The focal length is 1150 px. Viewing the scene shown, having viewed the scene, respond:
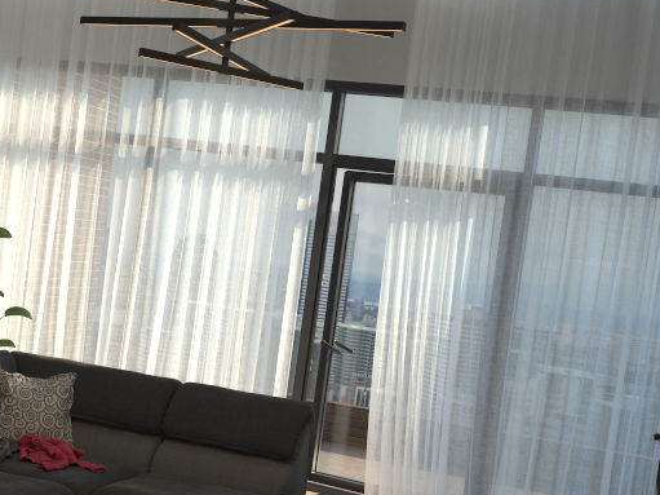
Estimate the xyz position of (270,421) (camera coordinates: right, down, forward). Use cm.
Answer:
(-27, 79, 513)

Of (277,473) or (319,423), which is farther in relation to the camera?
(319,423)

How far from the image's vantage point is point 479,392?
21.3 ft

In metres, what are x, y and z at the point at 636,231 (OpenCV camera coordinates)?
(1.62, -0.08, 6.30)

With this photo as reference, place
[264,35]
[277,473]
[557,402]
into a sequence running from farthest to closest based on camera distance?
[264,35] → [557,402] → [277,473]

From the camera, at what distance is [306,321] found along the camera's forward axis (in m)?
7.01

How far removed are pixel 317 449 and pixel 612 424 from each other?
187cm

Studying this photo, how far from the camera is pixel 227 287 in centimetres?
701

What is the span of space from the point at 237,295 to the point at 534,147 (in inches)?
75.6

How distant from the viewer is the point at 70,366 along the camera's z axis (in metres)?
5.51

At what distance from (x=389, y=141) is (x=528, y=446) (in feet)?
6.47

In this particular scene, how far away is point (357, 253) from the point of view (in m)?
7.19

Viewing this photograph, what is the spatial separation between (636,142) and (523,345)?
1.24m

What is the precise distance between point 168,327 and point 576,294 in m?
2.43

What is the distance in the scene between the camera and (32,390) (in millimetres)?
5198

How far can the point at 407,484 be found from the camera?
6.31 meters

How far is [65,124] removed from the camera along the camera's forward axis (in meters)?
7.19

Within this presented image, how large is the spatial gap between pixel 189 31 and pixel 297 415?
228 cm

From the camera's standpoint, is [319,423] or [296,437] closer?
[296,437]

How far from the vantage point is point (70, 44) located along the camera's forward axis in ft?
24.2

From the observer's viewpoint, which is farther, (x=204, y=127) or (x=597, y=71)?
(x=204, y=127)

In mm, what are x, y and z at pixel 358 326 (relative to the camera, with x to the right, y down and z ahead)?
(173, 491, 7161)

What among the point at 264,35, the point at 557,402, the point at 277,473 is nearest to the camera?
the point at 277,473
